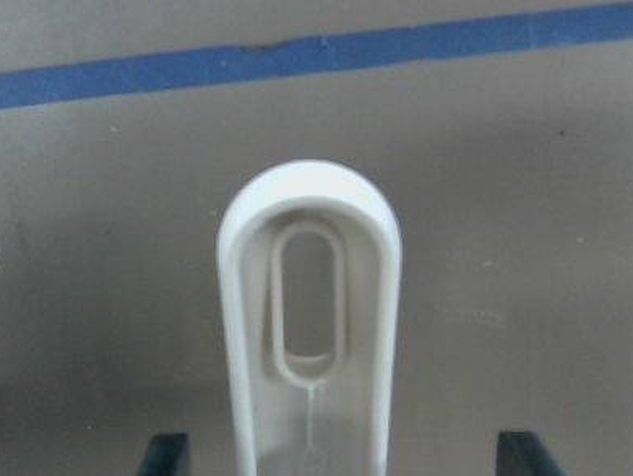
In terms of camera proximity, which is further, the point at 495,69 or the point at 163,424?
the point at 163,424

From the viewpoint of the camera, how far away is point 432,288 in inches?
9.05

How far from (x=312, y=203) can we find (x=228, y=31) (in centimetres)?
5.3

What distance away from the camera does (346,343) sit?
9.13 inches

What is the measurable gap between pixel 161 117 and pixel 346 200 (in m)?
0.058

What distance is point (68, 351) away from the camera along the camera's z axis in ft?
0.763

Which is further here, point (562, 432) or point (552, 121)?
point (562, 432)

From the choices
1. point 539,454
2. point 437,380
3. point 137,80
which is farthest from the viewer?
point 437,380

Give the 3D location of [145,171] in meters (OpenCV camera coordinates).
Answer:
(-0.050, -0.019, 0.220)

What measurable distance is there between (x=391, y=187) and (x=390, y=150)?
0.036ft

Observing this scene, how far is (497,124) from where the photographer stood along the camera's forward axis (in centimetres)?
21.9

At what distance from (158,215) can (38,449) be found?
88mm

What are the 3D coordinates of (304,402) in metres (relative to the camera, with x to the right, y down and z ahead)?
(-0.004, 0.051, 0.234)

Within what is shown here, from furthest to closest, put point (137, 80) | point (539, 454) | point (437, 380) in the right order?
point (437, 380), point (137, 80), point (539, 454)

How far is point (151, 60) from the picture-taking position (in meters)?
0.213

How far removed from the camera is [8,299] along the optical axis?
22.8 centimetres

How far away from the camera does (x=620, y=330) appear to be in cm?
23.4

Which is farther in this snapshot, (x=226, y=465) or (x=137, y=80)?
(x=226, y=465)

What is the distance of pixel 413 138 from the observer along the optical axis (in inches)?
8.65

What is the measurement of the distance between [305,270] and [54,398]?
0.090 metres

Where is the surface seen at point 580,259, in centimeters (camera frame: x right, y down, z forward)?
(7.8, 0.6, 22.9)

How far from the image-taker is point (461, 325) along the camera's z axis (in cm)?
23.3

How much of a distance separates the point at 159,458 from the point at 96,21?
5.12 inches
